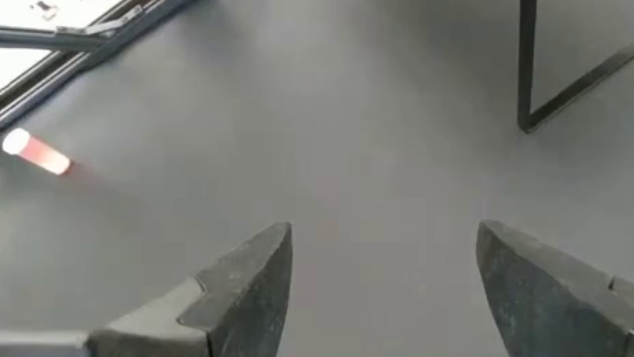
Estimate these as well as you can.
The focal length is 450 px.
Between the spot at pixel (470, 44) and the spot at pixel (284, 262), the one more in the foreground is the spot at pixel (284, 262).
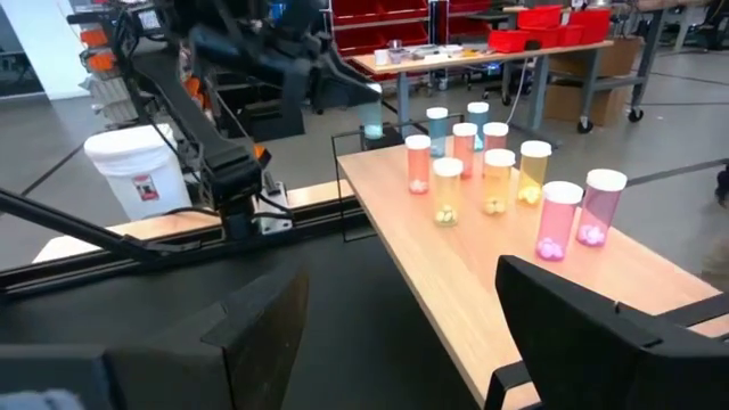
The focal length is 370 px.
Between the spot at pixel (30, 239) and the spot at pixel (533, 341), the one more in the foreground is the spot at pixel (533, 341).
